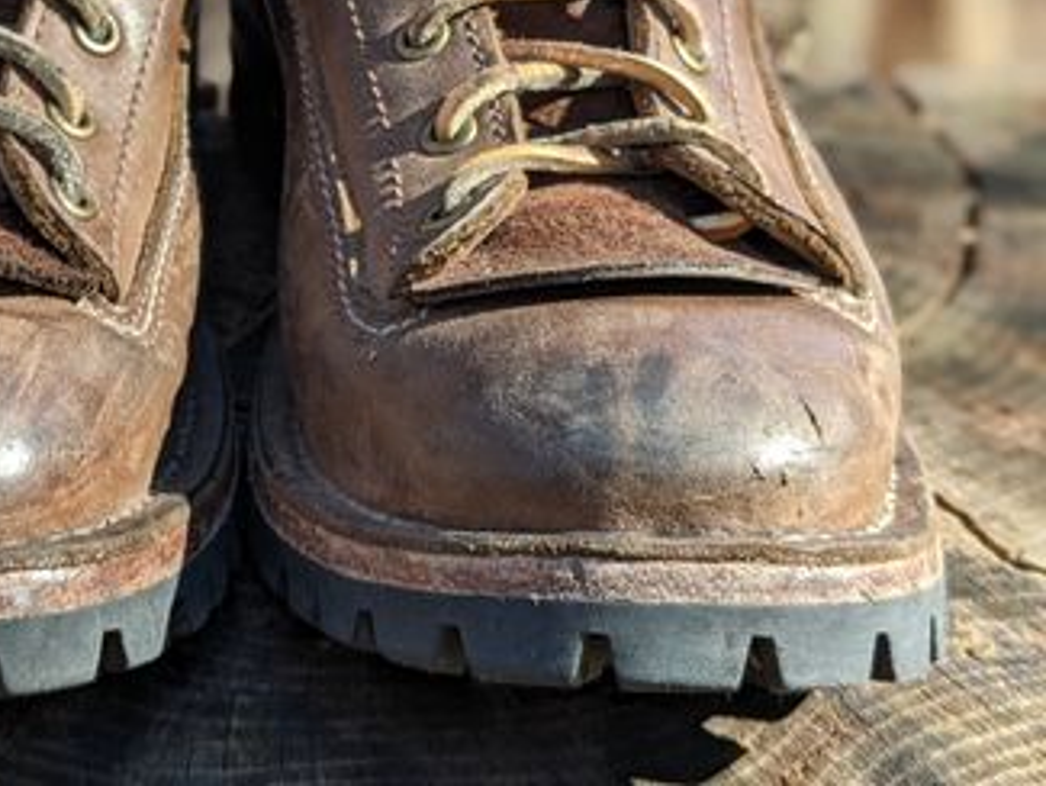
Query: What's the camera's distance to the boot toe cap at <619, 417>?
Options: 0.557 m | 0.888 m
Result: 0.557 m
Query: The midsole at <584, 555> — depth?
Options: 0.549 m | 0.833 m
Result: 0.549 m
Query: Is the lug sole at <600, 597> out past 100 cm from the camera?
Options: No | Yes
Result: No
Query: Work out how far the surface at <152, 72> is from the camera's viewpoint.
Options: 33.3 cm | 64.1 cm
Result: 64.1 cm
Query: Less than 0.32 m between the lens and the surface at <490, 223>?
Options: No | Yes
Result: No
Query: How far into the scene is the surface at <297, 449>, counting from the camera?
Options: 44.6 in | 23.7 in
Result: 23.7 in
